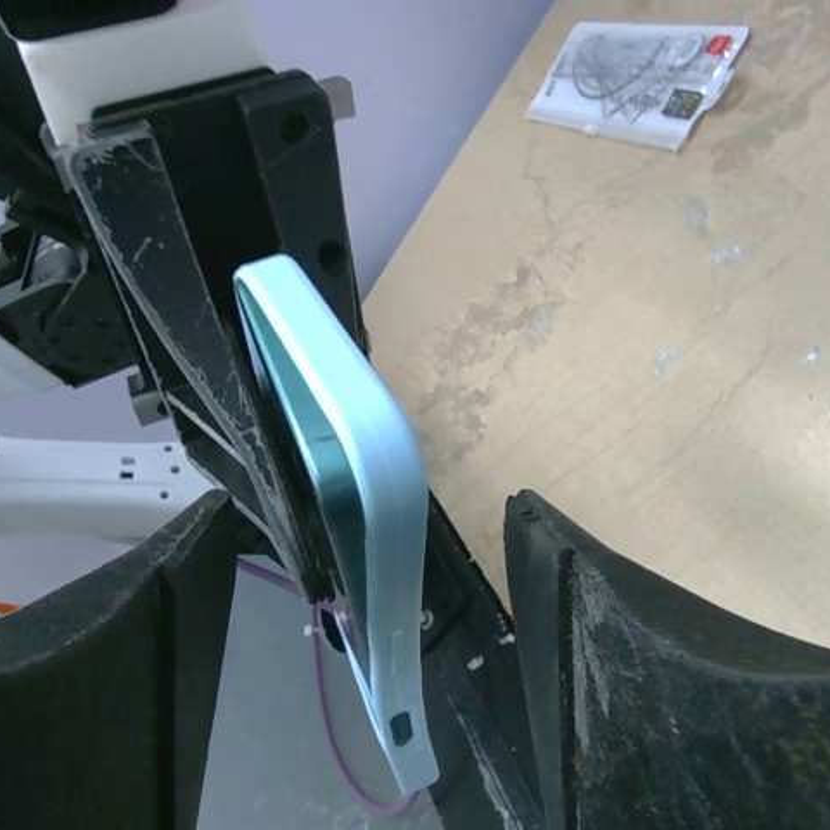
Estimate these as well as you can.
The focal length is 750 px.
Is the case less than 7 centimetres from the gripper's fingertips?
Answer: Yes.
